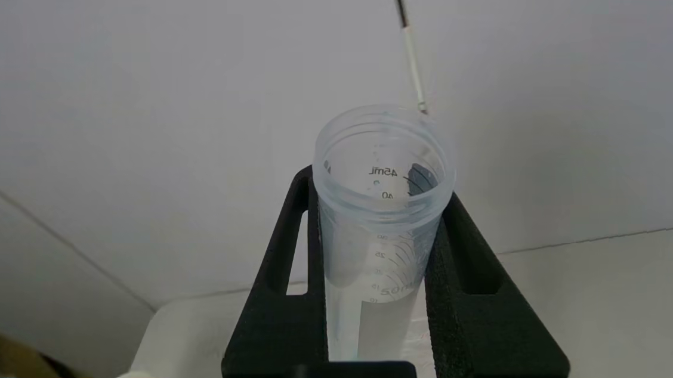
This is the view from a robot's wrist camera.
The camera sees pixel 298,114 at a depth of 290 millimetres.
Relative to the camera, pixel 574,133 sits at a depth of 288 millimetres.
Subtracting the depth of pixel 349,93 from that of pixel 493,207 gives 74 millimetres.
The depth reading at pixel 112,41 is 257 millimetres.
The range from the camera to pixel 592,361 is 325 millimetres.
